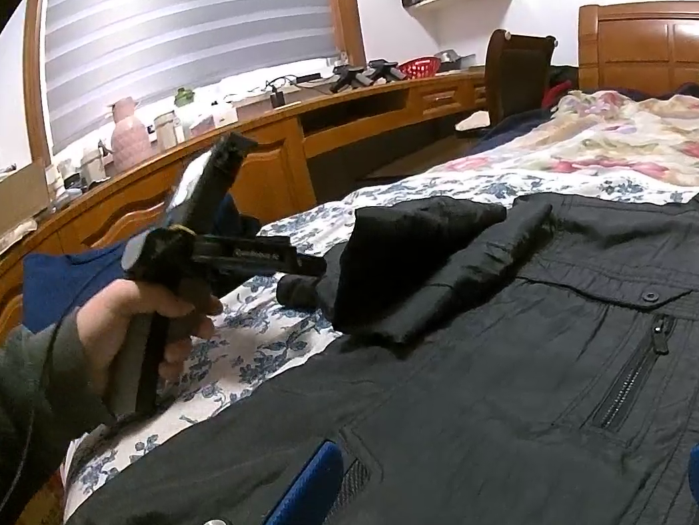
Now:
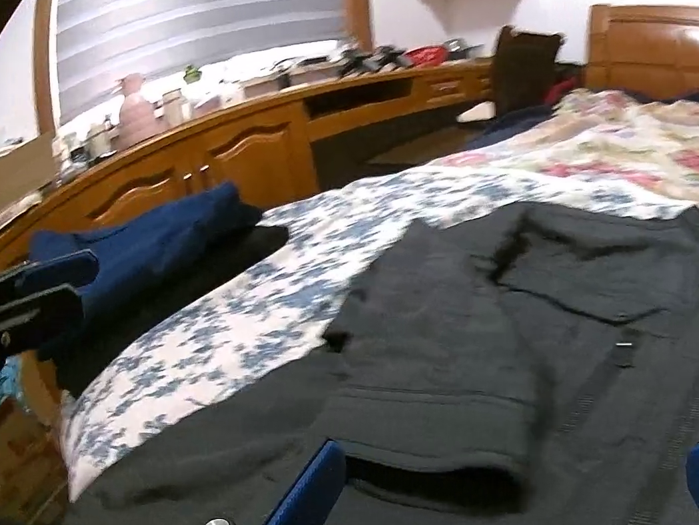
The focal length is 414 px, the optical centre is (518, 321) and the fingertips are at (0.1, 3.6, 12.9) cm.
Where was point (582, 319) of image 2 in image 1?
[609, 307]
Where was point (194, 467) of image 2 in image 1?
[190, 489]
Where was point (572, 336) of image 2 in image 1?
[601, 325]
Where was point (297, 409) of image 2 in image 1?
[300, 421]
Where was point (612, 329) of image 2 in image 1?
[642, 316]
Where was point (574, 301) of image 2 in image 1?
[599, 290]
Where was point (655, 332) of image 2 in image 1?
[687, 315]
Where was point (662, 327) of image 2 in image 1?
[694, 310]
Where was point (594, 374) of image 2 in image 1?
[628, 363]
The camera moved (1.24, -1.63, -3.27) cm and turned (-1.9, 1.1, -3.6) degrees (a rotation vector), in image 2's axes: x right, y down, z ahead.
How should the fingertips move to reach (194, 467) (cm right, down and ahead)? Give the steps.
Match in image 1: (190, 489)
Lens distortion: too large to triangulate
Depth ~ 20.3 cm
Right of the camera ~ -22.0 cm
Down from the camera ~ 9.9 cm
From the fingertips = (right, down, depth) - fingertips = (-22.0, 9.9, 20.3) - (0.1, 3.6, 12.9) = (-22.1, 6.3, 7.4) cm
If I closed now, would that point be between the fingertips? no
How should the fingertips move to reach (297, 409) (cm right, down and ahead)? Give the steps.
Match in image 1: (300, 421)
Lens distortion: large, but it has little effect on this depth
With the camera's turn undone = (300, 421) rotated by (1.9, -1.1, 3.6) degrees = (286, 393)
Parallax in y = 393 - 409 = -16 px
Pixels from centre = 393 - 321 = 72 px
Depth = (focal length * move down - pixels from centre * move ahead) / parallax = (414 * (-1.63) - 72 * (-3.27)) / (-16) = (-674.82 - (-235.44)) / (-16) = -439.38 / (-16) = 27.5 cm
Right of the camera ~ -16.6 cm
Down from the camera ~ 6.6 cm
From the fingertips = (right, down, depth) - fingertips = (-16.6, 6.6, 27.5) - (0.1, 3.6, 12.9) = (-16.7, 3.0, 14.6) cm
If I closed now, would that point be between the fingertips? no
